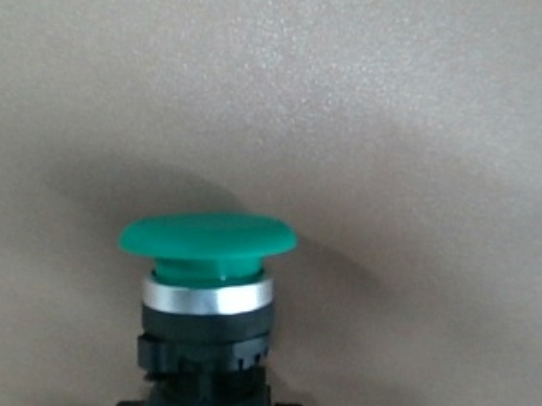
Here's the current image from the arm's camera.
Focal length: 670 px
Query: What's the spatial distance between point (222, 391) and point (293, 143) (cm)? No need to be exact.
Result: It's about 6 cm.
Query: Give the depth of point (353, 166) relative to the camera. Report lengths in cm. No need to be exact.
Result: Close to 16 cm.
Query: Which is nearer to us in this shot, point (222, 391) or point (295, 203)?
Result: Point (222, 391), by the look of it.
Query: From the camera, how far is point (343, 183) (cm)? No need to be exact.
Result: About 16 cm from the camera.
Query: I want to know how far point (367, 92) is from the camera. Report lengths in cm. No need to be exact.
Result: Roughly 16 cm from the viewpoint.
Query: Estimate the distance between the camera and point (123, 262). Report lengths in cm. No need to be exact.
Result: Roughly 17 cm from the viewpoint.
Query: Give me the range from the camera to point (293, 143). Report lengths in cm. No need to be exact.
Result: I'd say 16 cm.
